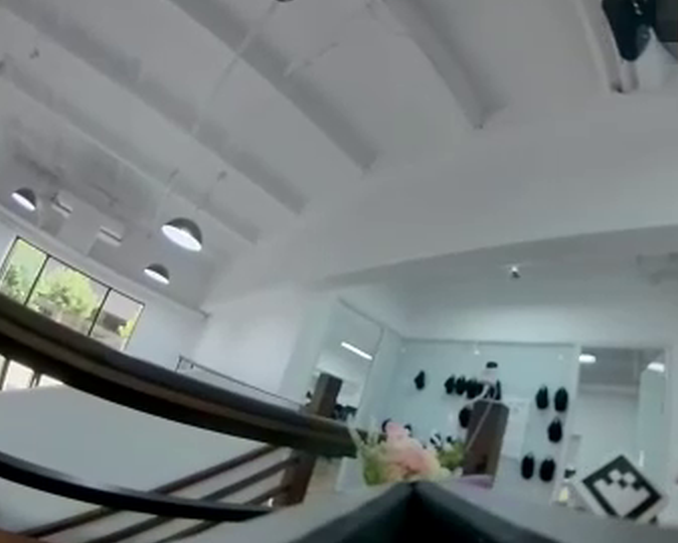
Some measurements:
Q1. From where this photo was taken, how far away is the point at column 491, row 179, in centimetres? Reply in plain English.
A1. From the viewpoint of this photo, the point at column 491, row 179 is 230.3 centimetres away.

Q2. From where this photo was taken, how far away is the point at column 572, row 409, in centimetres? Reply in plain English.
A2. From the viewpoint of this photo, the point at column 572, row 409 is 281.2 centimetres away.

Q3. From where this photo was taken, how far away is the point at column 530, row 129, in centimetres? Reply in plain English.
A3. From the viewpoint of this photo, the point at column 530, row 129 is 237.0 centimetres away.

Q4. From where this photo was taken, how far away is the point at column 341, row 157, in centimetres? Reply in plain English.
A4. From the viewpoint of this photo, the point at column 341, row 157 is 413.0 centimetres away.

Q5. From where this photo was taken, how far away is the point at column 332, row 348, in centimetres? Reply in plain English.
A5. From the viewpoint of this photo, the point at column 332, row 348 is 428.5 centimetres away.

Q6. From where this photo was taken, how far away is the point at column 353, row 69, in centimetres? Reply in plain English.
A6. From the viewpoint of this photo, the point at column 353, row 69 is 315.6 centimetres away.

